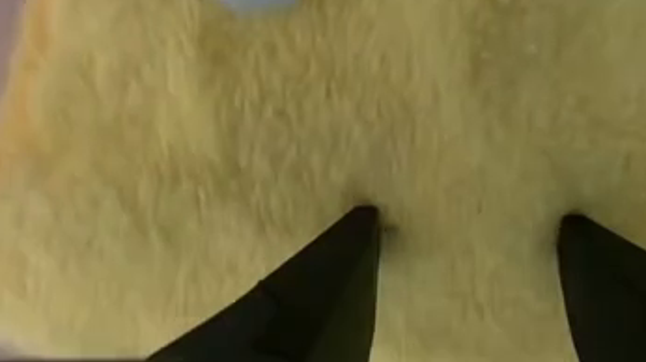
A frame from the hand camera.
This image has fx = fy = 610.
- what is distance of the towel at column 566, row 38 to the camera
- 9.5 centimetres
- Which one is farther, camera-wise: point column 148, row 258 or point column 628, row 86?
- Point column 148, row 258
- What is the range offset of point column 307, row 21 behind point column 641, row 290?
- 3.0 centimetres
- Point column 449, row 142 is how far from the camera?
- 10.5 centimetres
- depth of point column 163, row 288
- 12.6 centimetres
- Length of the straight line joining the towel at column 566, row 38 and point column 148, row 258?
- 8.8 centimetres
